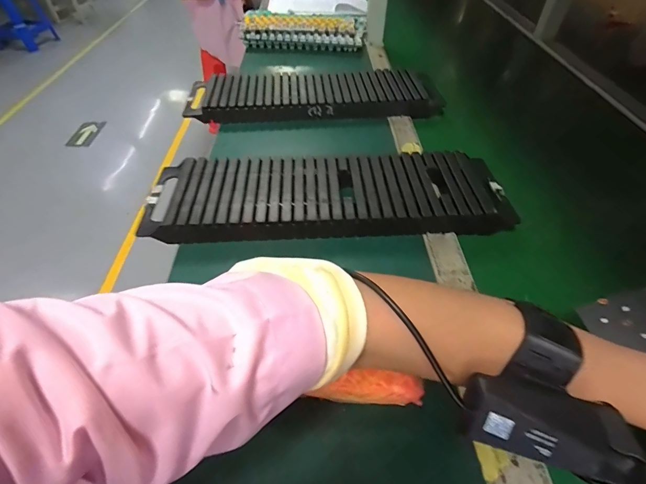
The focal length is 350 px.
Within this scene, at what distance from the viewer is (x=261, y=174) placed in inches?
18.19

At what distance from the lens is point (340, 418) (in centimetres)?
28.7

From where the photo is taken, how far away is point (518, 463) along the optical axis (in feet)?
0.89

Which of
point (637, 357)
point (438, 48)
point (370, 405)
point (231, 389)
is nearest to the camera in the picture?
point (231, 389)

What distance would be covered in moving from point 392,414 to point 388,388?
21mm

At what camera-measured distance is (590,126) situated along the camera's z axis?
2.721ft

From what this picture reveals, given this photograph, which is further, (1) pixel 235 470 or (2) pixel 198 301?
(1) pixel 235 470

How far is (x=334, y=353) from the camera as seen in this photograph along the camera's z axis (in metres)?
0.17

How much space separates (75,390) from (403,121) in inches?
23.73

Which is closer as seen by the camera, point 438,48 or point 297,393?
point 297,393

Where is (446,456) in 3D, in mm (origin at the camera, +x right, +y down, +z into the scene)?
(97, 168, 273)

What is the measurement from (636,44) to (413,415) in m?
0.97

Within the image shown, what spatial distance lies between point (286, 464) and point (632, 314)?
0.31 meters

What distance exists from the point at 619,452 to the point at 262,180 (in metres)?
0.41

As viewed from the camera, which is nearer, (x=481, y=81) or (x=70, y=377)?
(x=70, y=377)

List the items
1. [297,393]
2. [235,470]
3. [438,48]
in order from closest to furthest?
[297,393] < [235,470] < [438,48]

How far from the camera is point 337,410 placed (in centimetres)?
29.2

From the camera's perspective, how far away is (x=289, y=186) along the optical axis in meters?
0.45

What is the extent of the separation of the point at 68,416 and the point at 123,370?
20mm

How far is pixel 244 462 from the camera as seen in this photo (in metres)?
0.27

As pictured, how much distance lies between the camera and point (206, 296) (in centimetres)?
16.2

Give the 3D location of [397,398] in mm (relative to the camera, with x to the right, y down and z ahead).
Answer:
(63, 132, 294)

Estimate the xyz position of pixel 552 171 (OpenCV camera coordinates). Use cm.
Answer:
(59.2, -18.3, 89.6)
